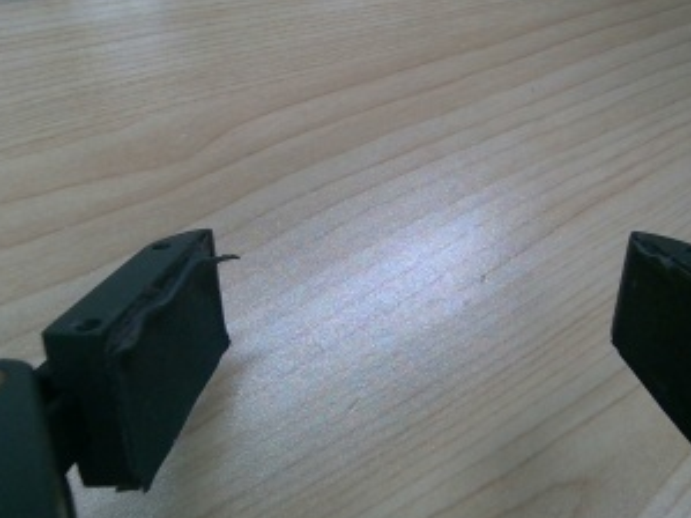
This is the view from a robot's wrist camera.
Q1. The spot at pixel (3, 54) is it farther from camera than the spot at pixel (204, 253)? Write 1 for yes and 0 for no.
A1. 1

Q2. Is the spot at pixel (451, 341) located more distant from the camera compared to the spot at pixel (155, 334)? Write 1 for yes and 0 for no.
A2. 1

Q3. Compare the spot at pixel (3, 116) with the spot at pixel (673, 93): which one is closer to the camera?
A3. The spot at pixel (3, 116) is the nearer one.

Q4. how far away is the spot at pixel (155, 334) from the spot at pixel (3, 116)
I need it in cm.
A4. About 10.3 cm, straight-line.

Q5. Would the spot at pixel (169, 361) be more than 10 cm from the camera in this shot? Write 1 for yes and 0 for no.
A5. 0

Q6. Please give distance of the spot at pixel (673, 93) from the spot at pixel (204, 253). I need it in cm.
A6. Straight line: 19.6 cm.

